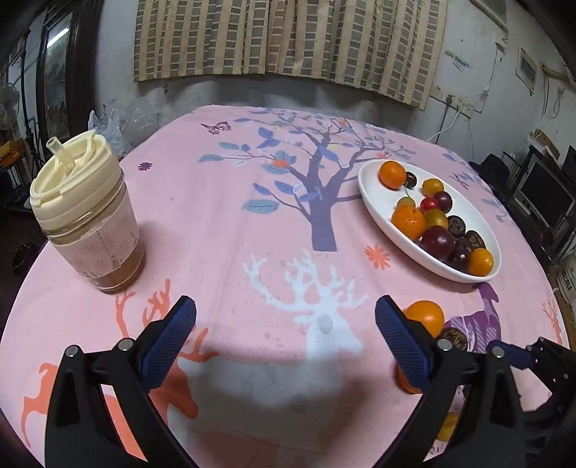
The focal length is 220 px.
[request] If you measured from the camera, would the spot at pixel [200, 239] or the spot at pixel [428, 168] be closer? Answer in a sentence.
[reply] The spot at pixel [200, 239] is in front.
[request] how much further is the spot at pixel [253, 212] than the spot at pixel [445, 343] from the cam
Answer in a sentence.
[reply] The spot at pixel [253, 212] is farther by 7.1 in.
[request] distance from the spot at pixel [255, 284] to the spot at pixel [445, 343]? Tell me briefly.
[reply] roughly 5.8 in
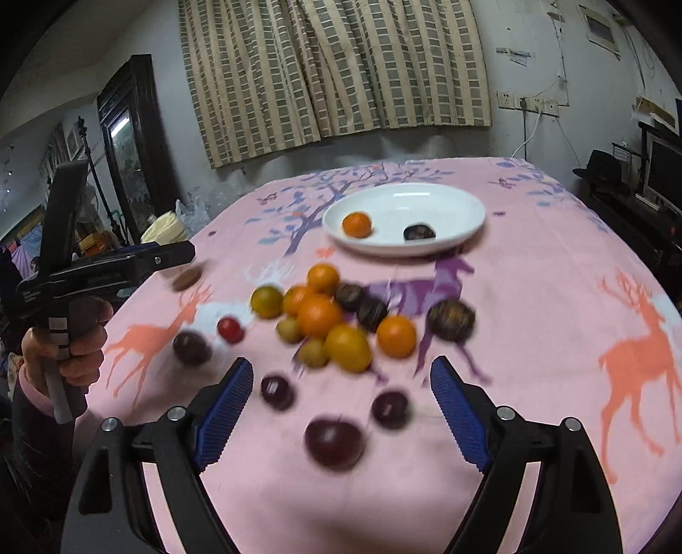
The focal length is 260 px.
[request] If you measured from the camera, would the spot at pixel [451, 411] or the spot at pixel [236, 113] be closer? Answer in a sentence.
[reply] The spot at pixel [451, 411] is in front.
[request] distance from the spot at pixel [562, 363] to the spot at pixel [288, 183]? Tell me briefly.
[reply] roughly 32.4 in
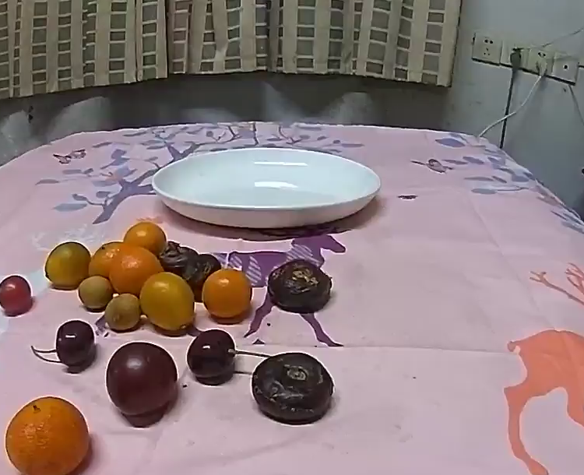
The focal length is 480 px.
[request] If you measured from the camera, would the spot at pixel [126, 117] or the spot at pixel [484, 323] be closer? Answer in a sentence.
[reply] The spot at pixel [484, 323] is in front.
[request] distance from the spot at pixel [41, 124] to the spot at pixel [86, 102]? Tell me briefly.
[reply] roughly 7.1 in
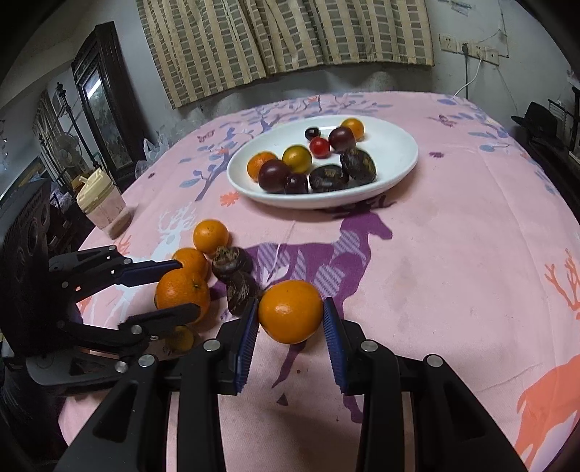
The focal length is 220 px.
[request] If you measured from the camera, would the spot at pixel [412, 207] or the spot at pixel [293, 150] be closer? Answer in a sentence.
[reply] The spot at pixel [412, 207] is in front.
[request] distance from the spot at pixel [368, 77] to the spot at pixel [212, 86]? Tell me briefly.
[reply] roughly 32.4 in
